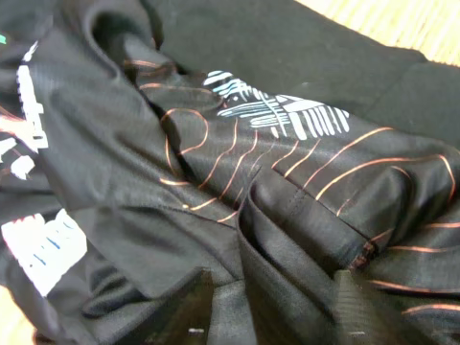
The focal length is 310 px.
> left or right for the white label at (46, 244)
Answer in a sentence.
The side of the gripper that the white label at (46, 244) is on is the left.
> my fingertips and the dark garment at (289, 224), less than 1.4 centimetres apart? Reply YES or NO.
NO
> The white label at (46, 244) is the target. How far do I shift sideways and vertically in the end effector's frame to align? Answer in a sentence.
Aligning the claw with the white label at (46, 244) in the gripper's own frame takes 4.5 inches left and 1.0 inches down.
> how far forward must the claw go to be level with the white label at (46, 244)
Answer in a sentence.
The fingertips would come level with the white label at (46, 244) after a forward move of 2.0 inches.
